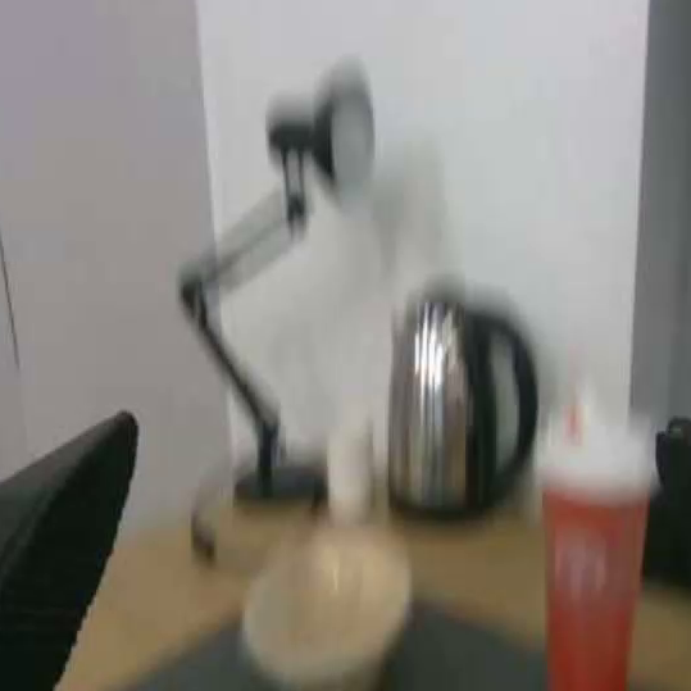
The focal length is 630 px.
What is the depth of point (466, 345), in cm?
81.2
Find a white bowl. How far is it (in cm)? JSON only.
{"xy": [327, 610], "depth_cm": 63.0}
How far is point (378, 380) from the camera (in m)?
1.069
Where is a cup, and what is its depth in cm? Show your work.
Pixel: (596, 466)
Endpoints: (546, 582), (640, 582)
Size in the image = 640 - 546 = 94 px
Real size ≈ 6.7 cm
Distance = focal length × real size / size in the image = 630 × 6.7 / 94 = 44.9 cm
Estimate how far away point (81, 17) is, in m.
1.075
